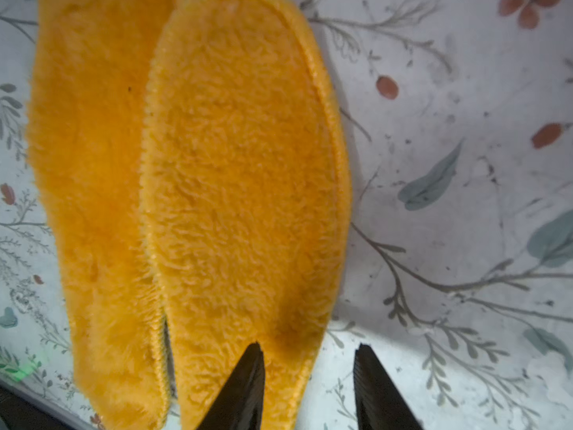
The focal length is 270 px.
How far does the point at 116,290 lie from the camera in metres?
0.127

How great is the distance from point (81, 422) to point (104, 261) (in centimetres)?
15.7

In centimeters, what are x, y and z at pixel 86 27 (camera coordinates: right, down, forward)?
(-7.3, -6.4, 10.3)

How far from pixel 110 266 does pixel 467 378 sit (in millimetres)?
157

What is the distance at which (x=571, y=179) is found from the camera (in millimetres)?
74

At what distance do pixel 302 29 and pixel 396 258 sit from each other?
0.081 meters

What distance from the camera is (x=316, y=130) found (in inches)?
3.54

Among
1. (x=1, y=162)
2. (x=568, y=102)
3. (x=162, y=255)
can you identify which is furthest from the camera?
(x=1, y=162)

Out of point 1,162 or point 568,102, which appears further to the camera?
point 1,162

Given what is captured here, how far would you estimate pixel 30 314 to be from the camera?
0.189m

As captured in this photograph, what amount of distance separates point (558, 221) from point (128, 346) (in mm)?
182

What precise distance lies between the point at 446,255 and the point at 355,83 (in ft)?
0.214

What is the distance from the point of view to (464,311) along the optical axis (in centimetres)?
9.4

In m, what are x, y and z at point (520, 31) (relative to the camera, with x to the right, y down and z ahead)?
(0.068, -0.049, 0.070)

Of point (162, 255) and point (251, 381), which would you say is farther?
point (162, 255)

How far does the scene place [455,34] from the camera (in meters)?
0.075

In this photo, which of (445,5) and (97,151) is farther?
(97,151)

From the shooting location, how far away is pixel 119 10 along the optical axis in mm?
98

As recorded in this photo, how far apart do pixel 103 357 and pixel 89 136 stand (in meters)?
0.098

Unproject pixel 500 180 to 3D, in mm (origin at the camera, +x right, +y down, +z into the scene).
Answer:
(70, -10, 80)

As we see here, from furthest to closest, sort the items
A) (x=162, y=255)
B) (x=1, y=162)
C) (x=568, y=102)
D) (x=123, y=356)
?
(x=1, y=162) → (x=123, y=356) → (x=162, y=255) → (x=568, y=102)

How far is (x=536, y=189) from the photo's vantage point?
0.077 meters

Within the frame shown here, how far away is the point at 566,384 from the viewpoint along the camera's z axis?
0.089 m
